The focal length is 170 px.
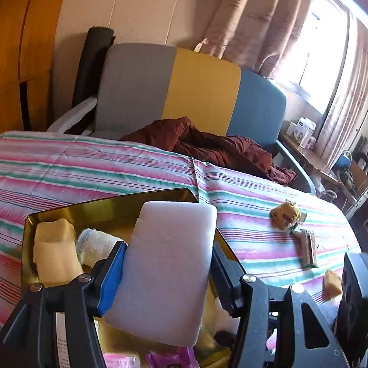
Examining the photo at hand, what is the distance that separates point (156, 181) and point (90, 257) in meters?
0.224

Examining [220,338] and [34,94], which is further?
[34,94]

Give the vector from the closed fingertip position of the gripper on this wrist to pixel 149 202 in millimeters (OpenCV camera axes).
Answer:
(-13, -31, 2)

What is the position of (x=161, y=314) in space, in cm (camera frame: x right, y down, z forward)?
(-1.1, 7.2, 7.7)

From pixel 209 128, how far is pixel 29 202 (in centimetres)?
90.5

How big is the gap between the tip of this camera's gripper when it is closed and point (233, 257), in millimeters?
138

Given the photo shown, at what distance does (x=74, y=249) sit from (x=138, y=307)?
12.9 centimetres

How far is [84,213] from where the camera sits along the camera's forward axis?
23.4cm

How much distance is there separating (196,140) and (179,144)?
75mm

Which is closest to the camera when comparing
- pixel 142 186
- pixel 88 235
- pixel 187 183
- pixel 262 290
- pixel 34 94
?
pixel 262 290

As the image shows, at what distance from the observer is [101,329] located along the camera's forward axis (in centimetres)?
13.9

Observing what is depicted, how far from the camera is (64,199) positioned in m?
0.274

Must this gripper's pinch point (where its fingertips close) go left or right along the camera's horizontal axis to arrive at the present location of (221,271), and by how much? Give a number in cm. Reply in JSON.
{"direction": "right", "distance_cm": 3.5}

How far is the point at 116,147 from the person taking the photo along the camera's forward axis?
0.438 meters

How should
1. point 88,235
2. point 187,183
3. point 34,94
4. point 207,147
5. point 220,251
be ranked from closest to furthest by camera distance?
point 220,251 < point 88,235 < point 187,183 < point 207,147 < point 34,94

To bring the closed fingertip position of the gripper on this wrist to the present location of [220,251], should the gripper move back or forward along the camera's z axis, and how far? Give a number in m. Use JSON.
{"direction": "back", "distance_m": 0.025}

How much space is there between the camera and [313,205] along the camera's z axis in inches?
21.52

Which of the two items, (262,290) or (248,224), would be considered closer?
(262,290)

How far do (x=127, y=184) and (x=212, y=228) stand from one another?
0.274 metres

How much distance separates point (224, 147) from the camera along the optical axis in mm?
605

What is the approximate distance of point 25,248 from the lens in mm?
144

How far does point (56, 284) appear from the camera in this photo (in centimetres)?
11.3

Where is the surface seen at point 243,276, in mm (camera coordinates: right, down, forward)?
(31, 46, 76)

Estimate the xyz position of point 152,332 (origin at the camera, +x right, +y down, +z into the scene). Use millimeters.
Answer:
(-15, 82, 70)

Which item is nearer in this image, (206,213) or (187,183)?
(206,213)

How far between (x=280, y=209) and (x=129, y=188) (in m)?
0.362

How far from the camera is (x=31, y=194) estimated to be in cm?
25.3
